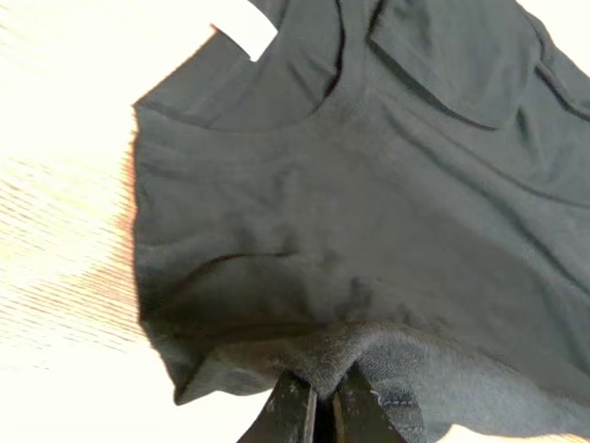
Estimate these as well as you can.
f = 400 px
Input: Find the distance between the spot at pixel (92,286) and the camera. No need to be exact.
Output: 10 inches.
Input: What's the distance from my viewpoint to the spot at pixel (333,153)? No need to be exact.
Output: 11 inches.
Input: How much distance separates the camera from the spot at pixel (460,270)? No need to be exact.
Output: 13 inches.
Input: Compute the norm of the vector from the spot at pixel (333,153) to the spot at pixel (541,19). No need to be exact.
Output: 10 inches.
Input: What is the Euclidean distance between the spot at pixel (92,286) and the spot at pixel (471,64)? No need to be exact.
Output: 13 inches.
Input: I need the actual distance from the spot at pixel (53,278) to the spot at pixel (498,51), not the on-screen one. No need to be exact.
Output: 15 inches.
